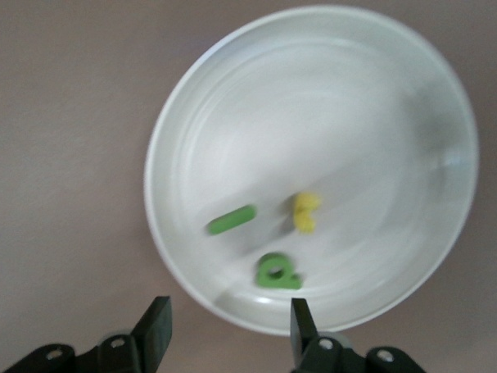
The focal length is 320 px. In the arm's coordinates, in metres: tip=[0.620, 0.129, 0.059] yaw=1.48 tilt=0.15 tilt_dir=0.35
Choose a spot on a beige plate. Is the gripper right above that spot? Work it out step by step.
Beige plate: pixel (358, 115)
Spot straight below the gripper: (231, 264)
Error right in the picture ≈ 0.081 m
Error up in the picture ≈ 0.099 m
Picture right, in the arm's axes = (cos(yaw), sin(yaw)) = (cos(1.48), sin(1.48)) = (0.091, 0.996)
Picture up, in the arm's axes = (-sin(yaw), cos(yaw)) = (-0.996, 0.091)
Move = error right × picture right + error up × picture up = 0.081 × (0.091, 0.996) + 0.099 × (-0.996, 0.091) = (-0.091, 0.090) m
Goal = tip + move = (0.620, 0.129) + (-0.091, 0.090) = (0.529, 0.219) m
Distance to move = √((-0.091)² + 0.090²) = 0.128 m
Lined up (within 0.02 m)? 0.128 ≥ 0.02, so no
